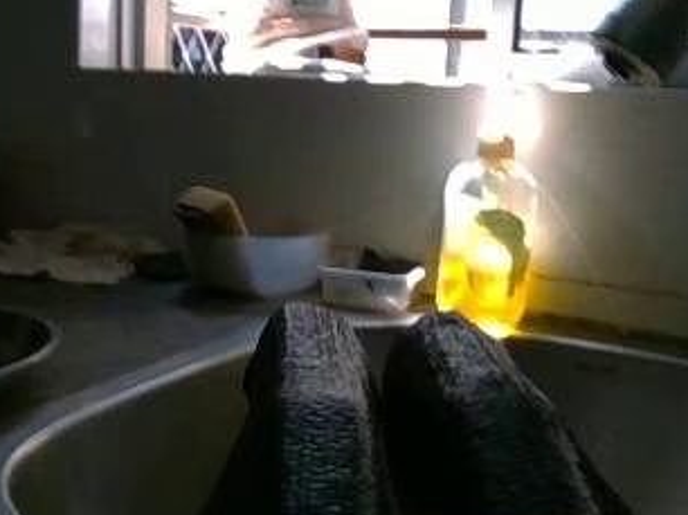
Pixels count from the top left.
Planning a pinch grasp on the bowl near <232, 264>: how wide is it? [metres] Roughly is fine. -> 0.05 metres.
